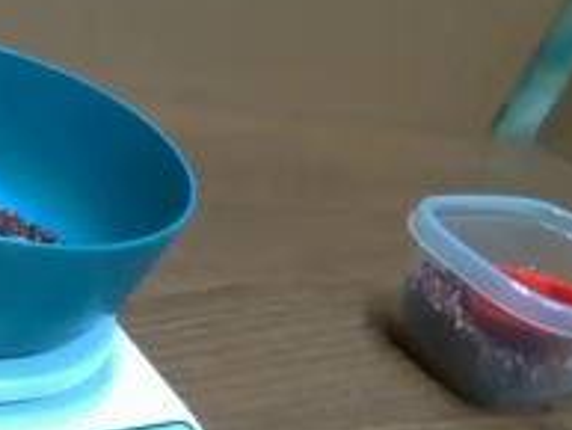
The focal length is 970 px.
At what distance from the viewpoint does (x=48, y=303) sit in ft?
1.02

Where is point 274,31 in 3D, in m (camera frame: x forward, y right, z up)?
(0.828, -0.014, 0.153)

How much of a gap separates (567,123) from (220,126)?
1.653ft

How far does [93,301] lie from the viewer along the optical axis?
0.33m

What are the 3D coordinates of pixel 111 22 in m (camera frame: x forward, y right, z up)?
(0.720, -0.132, 0.145)

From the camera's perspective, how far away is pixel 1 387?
1.073 feet

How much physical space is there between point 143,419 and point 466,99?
29.19 inches

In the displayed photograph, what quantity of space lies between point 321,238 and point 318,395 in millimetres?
192

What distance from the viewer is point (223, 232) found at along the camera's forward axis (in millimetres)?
607

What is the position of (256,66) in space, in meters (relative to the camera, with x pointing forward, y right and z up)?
(0.838, -0.029, 0.125)

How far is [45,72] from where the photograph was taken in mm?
424

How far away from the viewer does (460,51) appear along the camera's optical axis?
3.282 ft

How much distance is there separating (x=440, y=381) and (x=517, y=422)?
0.144 ft

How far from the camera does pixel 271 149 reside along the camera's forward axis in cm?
78.1

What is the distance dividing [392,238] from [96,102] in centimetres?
33.7

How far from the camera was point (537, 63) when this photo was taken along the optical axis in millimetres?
1093

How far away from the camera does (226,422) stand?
17.02 inches

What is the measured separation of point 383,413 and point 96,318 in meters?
0.20
